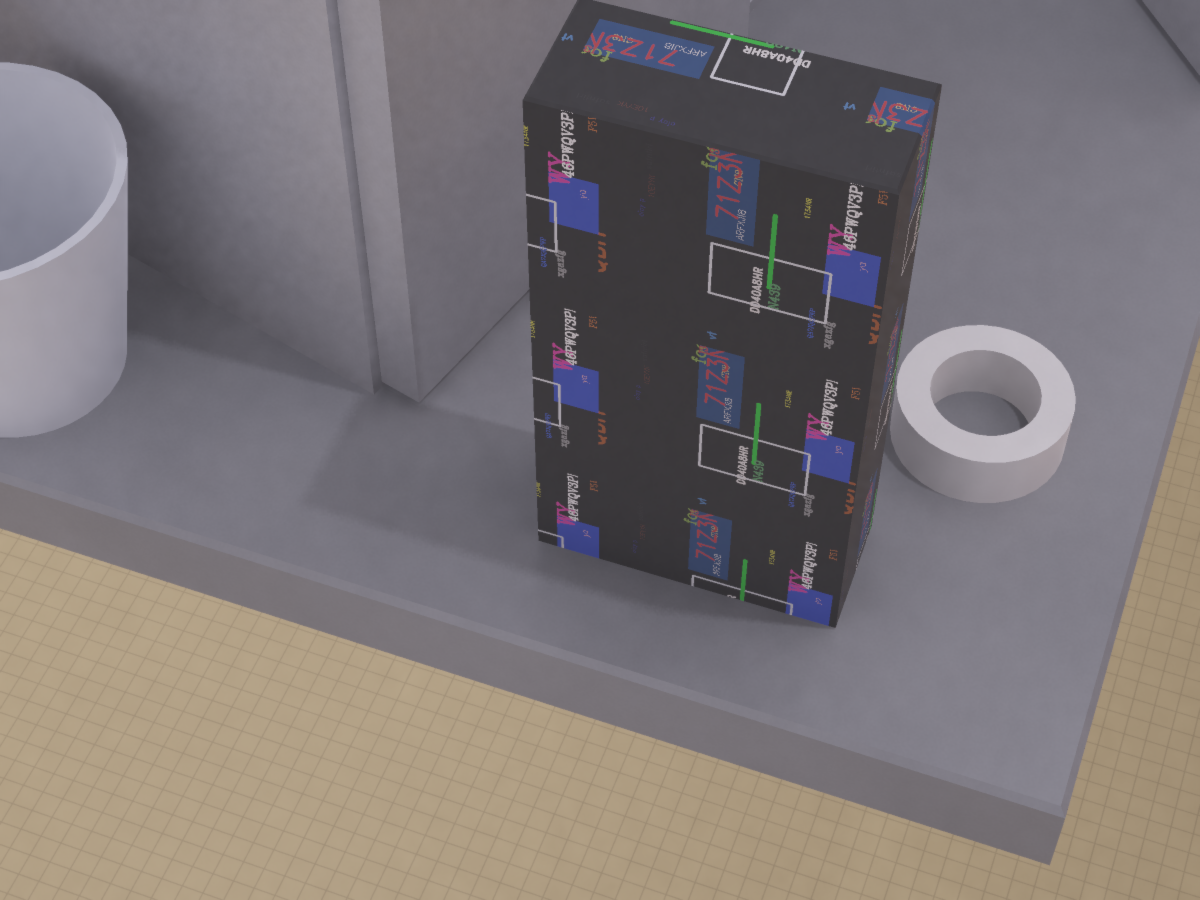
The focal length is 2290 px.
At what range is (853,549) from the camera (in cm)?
61.7

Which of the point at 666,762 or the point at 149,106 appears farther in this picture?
the point at 666,762

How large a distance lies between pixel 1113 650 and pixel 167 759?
2.244 ft

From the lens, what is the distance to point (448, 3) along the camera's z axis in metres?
0.582

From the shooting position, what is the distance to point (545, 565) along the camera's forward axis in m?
0.643

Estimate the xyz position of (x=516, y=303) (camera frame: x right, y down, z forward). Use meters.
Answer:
(-0.026, -0.045, 0.704)

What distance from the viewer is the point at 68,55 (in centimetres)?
65.5

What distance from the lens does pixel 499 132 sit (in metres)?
0.639

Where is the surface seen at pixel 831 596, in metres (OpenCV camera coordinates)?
(0.063, 0.040, 0.619)

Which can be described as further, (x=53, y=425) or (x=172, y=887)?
(x=172, y=887)

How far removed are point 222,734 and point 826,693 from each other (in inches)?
41.91

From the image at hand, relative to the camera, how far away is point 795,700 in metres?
0.616

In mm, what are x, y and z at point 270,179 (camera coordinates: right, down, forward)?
(-91, -75, 634)

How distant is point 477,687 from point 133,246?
965 millimetres

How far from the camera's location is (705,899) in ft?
5.059

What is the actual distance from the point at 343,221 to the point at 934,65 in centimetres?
24.2

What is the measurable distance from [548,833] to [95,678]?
352 millimetres

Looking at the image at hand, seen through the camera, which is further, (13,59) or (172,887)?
(172,887)

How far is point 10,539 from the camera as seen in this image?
5.660 ft

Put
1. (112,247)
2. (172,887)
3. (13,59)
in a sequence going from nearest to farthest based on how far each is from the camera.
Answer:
(112,247)
(13,59)
(172,887)

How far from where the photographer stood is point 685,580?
637 mm

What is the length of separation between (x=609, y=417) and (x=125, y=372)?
17.4 centimetres

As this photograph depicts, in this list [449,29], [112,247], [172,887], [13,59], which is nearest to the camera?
[449,29]
